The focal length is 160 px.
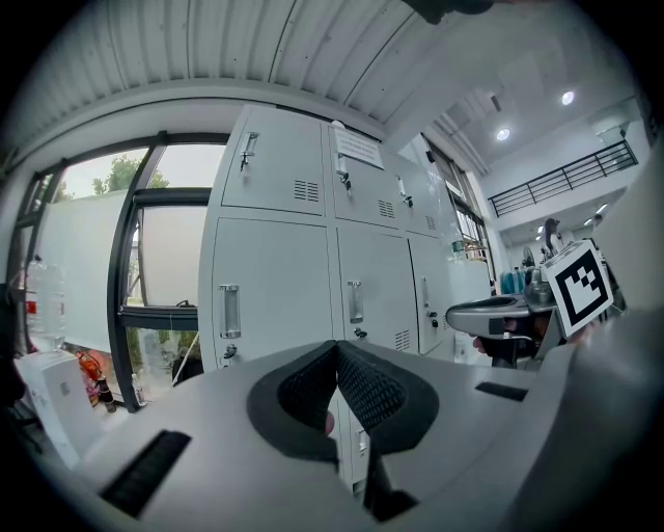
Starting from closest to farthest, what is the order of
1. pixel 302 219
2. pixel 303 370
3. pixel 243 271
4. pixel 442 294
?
pixel 303 370
pixel 243 271
pixel 302 219
pixel 442 294

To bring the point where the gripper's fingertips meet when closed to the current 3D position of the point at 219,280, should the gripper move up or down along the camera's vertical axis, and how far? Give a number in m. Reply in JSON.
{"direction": "up", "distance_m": 0.023}

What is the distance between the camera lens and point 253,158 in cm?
34.7

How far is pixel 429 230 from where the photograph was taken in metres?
0.620

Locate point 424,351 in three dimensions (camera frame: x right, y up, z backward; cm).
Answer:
(33.0, -31.1, -47.3)

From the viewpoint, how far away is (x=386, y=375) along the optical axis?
0.063 meters

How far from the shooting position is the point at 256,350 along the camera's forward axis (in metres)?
0.277

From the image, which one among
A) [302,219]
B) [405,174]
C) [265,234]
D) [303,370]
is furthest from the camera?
[405,174]

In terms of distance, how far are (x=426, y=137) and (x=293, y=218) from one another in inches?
190.68

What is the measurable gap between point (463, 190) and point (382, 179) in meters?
4.801

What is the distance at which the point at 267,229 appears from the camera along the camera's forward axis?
13.14 inches

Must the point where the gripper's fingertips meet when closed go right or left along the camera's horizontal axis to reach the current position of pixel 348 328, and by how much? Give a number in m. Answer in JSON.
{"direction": "right", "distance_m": 0.030}

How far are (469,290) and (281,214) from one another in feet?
2.654

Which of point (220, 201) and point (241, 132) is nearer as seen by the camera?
point (220, 201)

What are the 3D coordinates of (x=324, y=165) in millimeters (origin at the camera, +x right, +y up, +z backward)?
(-27, 310, -440)

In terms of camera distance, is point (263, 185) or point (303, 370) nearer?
point (303, 370)

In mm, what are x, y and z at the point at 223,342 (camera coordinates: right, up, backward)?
(-215, -152, -253)

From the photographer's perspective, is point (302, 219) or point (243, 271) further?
point (302, 219)

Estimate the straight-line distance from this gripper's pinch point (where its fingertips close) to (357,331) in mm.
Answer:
297

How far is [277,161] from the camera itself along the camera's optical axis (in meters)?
0.375

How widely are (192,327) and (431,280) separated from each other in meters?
1.250

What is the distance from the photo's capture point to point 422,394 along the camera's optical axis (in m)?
0.047

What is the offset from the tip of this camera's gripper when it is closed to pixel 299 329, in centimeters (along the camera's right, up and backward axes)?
(-8.1, -8.8, -21.2)

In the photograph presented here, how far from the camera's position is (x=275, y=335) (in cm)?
29.9

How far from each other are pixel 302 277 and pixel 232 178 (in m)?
0.301

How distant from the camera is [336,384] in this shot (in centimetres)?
9.6

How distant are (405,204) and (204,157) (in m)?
1.599
